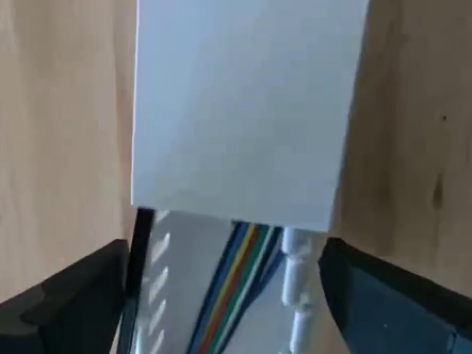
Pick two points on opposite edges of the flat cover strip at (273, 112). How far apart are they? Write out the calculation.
Real span ~ 4.9 cm
Edge pixels: (134, 107), (349, 116)
Span in pixels = sqrt((349 - 134)**2 + (116 - 107)**2) = 215 px
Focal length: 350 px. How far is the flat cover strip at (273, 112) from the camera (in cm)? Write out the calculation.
Distance = focal length * real span / span in pixels = 350 * 4.9 / 215 = 8.0 cm
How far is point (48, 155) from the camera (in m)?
0.150
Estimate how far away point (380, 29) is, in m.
0.113
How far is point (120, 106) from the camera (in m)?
0.138
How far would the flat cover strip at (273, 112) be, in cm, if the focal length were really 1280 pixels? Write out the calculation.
Distance = focal length * real span / span in pixels = 1280 * 4.9 / 215 = 29.2 cm
